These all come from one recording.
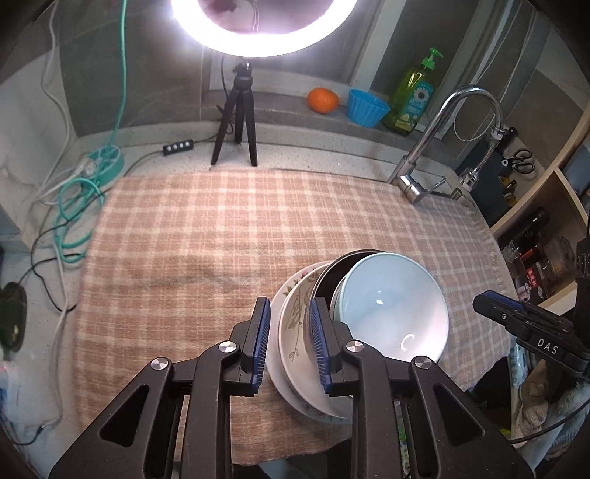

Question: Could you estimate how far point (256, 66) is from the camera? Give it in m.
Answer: 0.427

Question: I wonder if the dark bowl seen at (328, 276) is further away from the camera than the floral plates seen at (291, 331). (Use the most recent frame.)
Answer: No.

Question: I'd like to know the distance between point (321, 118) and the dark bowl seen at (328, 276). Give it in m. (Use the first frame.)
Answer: 0.423

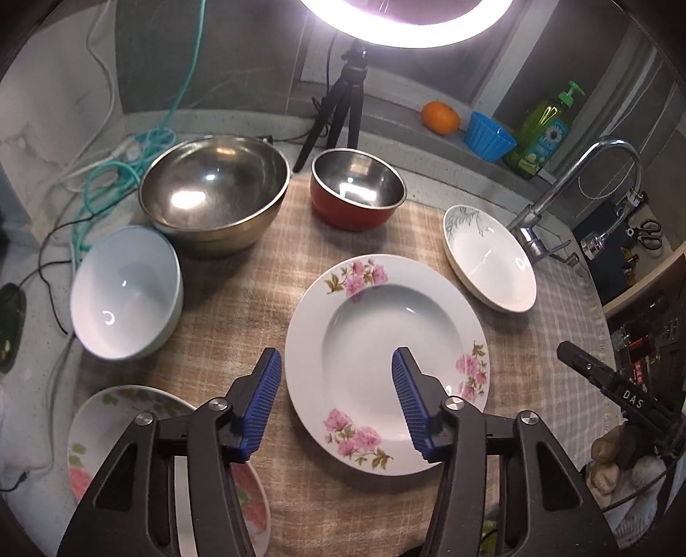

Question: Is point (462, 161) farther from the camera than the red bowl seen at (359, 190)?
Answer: Yes.

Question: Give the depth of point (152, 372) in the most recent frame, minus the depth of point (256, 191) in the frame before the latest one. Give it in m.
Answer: -0.184

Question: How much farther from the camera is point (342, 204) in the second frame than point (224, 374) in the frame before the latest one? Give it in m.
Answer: 0.184

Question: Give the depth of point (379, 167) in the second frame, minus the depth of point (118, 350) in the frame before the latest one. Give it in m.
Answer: 0.117

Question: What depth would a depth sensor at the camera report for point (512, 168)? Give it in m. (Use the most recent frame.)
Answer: 0.451

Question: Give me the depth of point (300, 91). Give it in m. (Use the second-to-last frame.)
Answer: 0.491

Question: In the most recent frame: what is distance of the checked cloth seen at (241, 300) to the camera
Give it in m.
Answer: 0.224

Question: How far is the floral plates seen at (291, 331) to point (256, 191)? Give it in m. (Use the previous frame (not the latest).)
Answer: 0.230

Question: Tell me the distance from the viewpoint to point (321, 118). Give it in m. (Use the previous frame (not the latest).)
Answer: 0.462

